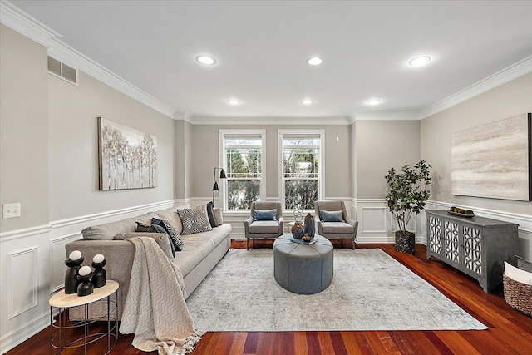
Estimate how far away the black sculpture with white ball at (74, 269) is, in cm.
191.4
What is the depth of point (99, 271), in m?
1.994
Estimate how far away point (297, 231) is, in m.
3.430
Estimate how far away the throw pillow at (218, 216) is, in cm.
452.3
